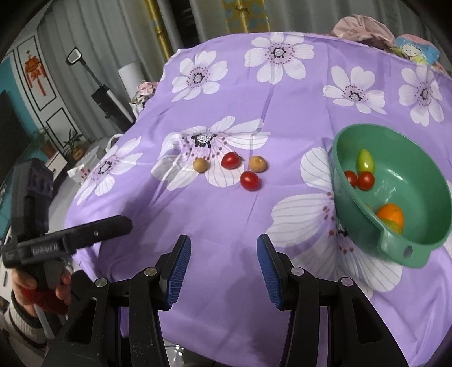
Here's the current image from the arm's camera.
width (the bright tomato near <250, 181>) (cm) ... 3
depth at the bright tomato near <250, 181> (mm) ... 239
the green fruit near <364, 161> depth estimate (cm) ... 20
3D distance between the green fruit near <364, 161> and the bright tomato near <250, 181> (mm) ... 187
